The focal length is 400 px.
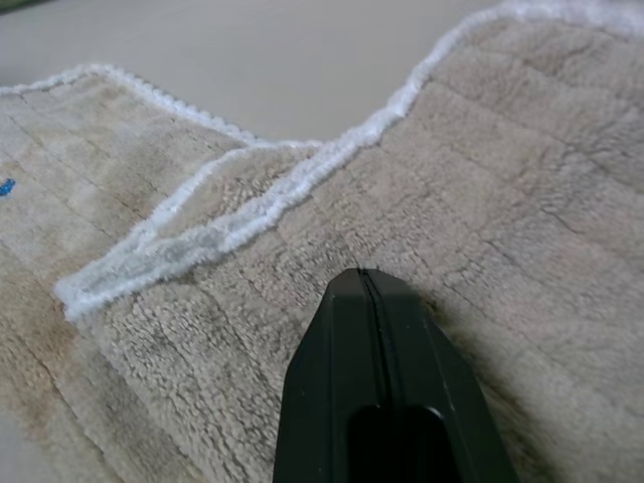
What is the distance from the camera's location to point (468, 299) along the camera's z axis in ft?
0.28

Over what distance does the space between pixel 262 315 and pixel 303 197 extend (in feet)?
0.11

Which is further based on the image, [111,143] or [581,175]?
[111,143]

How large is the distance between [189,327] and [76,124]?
0.14m

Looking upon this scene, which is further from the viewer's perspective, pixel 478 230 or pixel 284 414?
pixel 478 230

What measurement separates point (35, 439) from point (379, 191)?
0.10 m

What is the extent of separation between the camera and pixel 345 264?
0.315 feet

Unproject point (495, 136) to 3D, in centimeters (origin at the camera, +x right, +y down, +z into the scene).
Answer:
(4.5, -2.6, 9.9)

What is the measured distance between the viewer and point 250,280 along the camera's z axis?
0.326 feet

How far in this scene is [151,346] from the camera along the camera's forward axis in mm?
90

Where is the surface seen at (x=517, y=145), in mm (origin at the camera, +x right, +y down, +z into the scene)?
(49, -23, 95)

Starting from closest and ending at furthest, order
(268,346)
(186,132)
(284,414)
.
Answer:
(284,414), (268,346), (186,132)

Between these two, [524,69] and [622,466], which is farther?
[524,69]

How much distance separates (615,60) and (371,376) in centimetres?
9.4

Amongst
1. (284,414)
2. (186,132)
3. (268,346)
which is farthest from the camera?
(186,132)

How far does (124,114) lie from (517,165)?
0.525ft

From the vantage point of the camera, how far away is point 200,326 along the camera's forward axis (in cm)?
9.2

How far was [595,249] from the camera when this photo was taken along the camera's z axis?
0.281ft

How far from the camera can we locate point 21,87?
0.21m

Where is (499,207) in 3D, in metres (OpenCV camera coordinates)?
(0.043, -0.008, 0.093)

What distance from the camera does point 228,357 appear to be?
0.287 feet

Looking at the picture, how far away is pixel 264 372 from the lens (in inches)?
3.33
